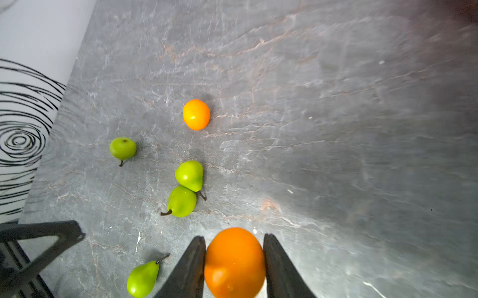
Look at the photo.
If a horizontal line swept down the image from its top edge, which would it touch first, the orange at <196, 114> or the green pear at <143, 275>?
the orange
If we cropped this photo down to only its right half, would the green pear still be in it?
no
